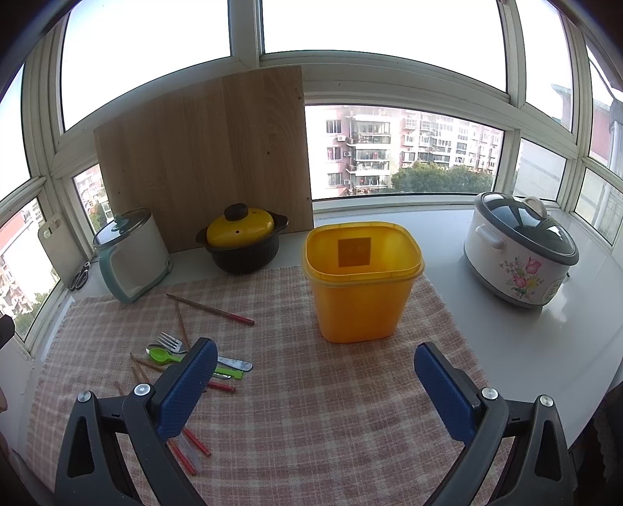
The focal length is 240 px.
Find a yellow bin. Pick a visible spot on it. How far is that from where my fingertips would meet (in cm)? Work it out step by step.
Where the fingertips would meet: at (315, 336), depth ≈ 12.9 cm
Yellow bin: at (362, 280), depth ≈ 24.9 cm
Forward = object depth − fingertip depth = 24.9 − 12.9 = 12.0 cm
Right of the fingertips ≈ 5.0 cm
Down from the fingertips ≈ -2.6 cm
Total distance = √(forward² + right² + down²) = √(12.0² + 5.0² + (-2.6)²) = 13.3 cm
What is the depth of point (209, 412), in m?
0.264
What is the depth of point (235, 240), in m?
0.434
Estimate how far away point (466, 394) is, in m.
0.063
